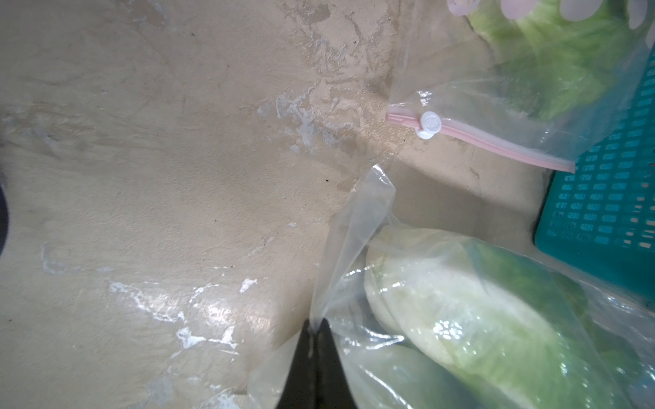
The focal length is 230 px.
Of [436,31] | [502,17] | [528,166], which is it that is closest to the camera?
[502,17]

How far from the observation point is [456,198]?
0.224 m

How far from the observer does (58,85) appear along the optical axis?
0.119 metres

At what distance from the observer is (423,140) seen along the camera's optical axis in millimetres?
204

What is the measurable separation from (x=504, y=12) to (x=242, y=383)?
0.315 meters

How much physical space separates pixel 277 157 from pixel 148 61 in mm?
88

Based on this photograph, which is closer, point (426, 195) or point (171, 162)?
point (171, 162)

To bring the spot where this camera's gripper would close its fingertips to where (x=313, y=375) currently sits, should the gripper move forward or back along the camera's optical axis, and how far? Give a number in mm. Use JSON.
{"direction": "back", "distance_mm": 28}

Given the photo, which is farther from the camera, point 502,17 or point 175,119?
point 502,17

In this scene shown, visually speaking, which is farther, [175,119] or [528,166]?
[528,166]

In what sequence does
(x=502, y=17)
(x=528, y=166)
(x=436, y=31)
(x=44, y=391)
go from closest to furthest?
(x=44, y=391)
(x=502, y=17)
(x=436, y=31)
(x=528, y=166)

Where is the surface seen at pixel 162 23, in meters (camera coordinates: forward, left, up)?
(0.131, 0.089, 0.094)

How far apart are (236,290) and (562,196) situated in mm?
355

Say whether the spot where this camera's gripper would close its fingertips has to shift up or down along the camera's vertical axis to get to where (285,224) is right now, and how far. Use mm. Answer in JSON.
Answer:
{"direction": "up", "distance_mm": 33}

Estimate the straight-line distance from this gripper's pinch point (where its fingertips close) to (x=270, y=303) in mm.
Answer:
84

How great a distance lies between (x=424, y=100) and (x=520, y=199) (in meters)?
0.203

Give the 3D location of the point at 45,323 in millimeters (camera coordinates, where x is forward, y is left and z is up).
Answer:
(127, 150, -66)

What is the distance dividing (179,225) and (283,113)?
0.096 m

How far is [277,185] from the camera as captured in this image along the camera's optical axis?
0.163 m

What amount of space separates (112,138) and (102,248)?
60 mm

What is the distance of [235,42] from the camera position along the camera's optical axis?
0.477 feet

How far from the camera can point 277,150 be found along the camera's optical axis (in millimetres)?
161

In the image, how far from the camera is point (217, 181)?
0.149 meters

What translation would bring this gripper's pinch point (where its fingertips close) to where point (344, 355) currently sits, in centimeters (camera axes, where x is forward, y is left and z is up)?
(9.5, -2.3, -7.2)

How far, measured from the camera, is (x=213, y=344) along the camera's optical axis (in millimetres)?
159

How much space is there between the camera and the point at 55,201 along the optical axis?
123mm

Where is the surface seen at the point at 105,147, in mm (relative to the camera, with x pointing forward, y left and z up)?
(128, 118, 27)
